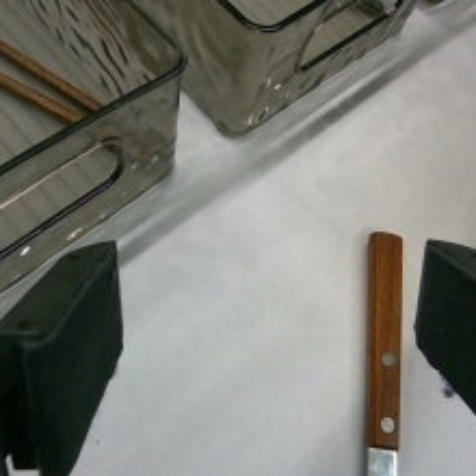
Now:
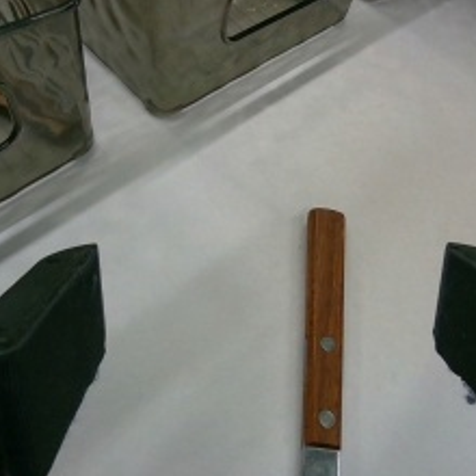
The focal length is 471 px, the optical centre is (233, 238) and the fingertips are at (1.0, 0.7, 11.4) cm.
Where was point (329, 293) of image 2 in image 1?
[389, 312]
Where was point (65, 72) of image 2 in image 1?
[162, 119]
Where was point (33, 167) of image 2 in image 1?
[127, 196]
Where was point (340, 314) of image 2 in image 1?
[398, 332]
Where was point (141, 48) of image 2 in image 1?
[222, 82]
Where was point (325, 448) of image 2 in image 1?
[385, 449]
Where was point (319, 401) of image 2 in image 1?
[381, 409]
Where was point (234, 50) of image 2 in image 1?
[304, 78]
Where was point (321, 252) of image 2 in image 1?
[382, 274]
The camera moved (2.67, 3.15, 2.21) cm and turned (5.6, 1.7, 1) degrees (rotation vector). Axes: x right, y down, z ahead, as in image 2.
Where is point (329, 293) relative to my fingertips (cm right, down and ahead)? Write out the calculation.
In image 1: (389, 312)
Lens distortion: small
With the camera's turn undone = (389, 312) rotated by (-5.6, -1.7, -1) degrees = (378, 356)
Shift in y = 356 - 293 = 63 px
Pixels from centre = 356 - 238 = 118 px
Depth = (focal length * move down - pixels from centre * move ahead) / shift = (471 * 3.15 - 118 * 2.21) / 63 = (1483.65 - 260.78) / 63 = 1222.87 / 63 = 19.4 cm
Right of the camera = (x - centre x) * depth / focal length = (329 - 233) * 19.4 / 471 = 4.0 cm
Down from the camera = (y - centre y) * depth / focal length = (293 - 238) * 19.4 / 471 = 2.3 cm
Offset = (right, down, depth) - fingertips = (4.0, 2.3, 19.4) - (1.0, 0.7, 11.4) = (3.0, 1.6, 8.0) cm
Between the fingers? no
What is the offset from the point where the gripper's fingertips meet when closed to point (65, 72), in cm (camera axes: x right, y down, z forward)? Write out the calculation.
In image 1: (162, 119)
Lens distortion: small
With the camera's turn undone = (162, 119) rotated by (-5.6, -1.7, -1) degrees = (148, 168)
Shift in y = 168 - 72 = 96 px
Pixels from centre = 168 - 238 = -70 px
Depth = (focal length * move down - pixels from centre * move ahead) / shift = (471 * 3.15 - (-70) * 2.21) / 96 = (1483.65 - (-154.7)) / 96 = 1638.35 / 96 = 17.1 cm
Right of the camera = (x - centre x) * depth / focal length = (65 - 233) * 17.1 / 471 = -6.1 cm
Down from the camera = (y - centre y) * depth / focal length = (72 - 238) * 17.1 / 471 = -6.0 cm
Offset = (right, down, depth) - fingertips = (-6.1, -6.0, 17.1) - (1.0, 0.7, 11.4) = (-7.1, -6.7, 5.7) cm
Between the fingers? no
